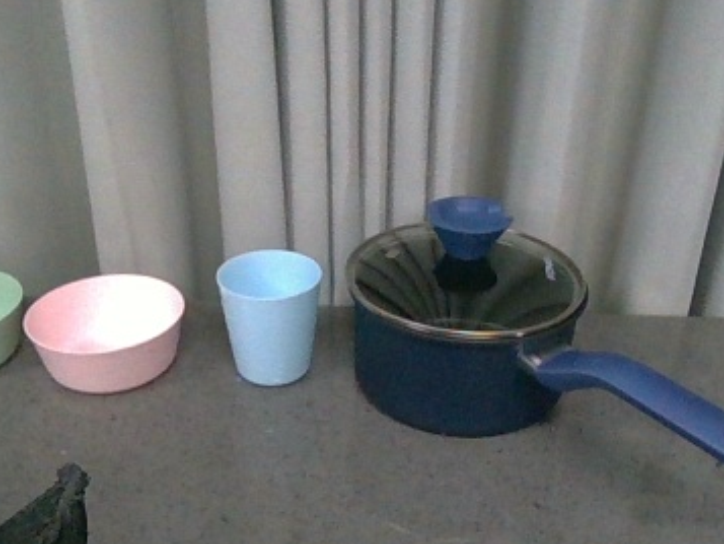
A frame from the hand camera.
Q1. How far from the camera would you say point (268, 13) is (cm)? Use a full sentence.
A1. The distance between the lens and point (268, 13) is 58.5 cm.

Q2. How far from the camera would you say point (426, 13) is (cm)? Use a full sentence.
A2. The distance between the lens and point (426, 13) is 58.1 cm.

Q3. How far from the camera would you say point (585, 506) is (cm)? Use a full sentence.
A3. The distance between the lens and point (585, 506) is 48.9 cm.

